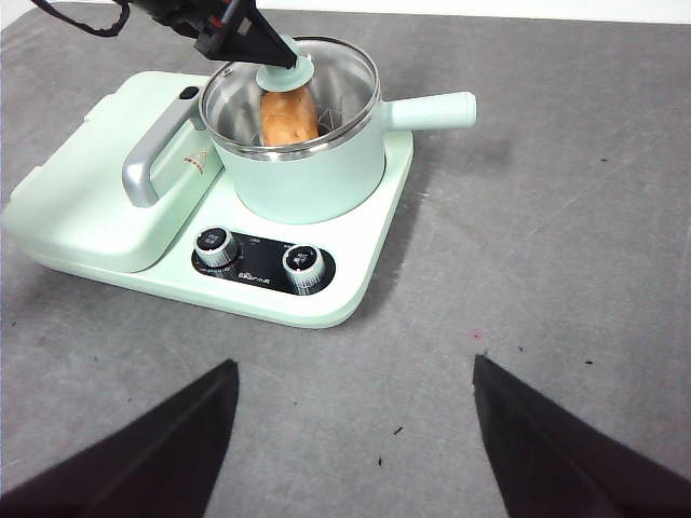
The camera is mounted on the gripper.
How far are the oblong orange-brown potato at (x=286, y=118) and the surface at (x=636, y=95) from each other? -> 43.9 centimeters
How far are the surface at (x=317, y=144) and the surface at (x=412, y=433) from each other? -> 23.8 centimeters
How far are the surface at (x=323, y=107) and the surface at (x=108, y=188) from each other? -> 21.6 centimeters
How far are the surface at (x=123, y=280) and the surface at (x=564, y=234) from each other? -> 41.8 centimeters
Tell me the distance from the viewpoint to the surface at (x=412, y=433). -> 38.0 centimeters
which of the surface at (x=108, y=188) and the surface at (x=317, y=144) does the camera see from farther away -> the surface at (x=108, y=188)
